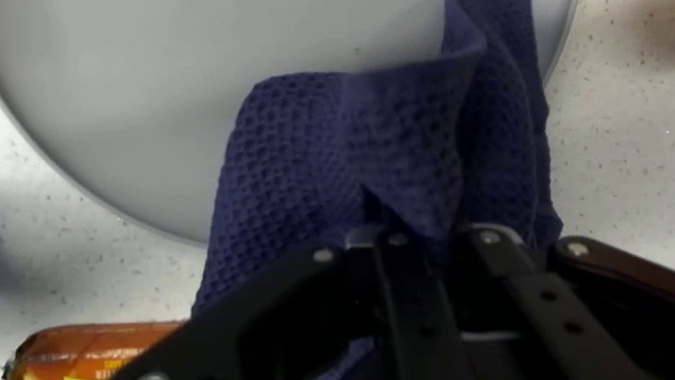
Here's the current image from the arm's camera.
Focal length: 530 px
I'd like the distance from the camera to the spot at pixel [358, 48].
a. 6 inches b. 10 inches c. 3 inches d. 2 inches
b

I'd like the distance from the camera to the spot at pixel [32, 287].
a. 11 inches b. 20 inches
a

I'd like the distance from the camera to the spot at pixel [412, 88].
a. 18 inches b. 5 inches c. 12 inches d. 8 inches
b

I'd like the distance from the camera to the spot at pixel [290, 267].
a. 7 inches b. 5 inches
b

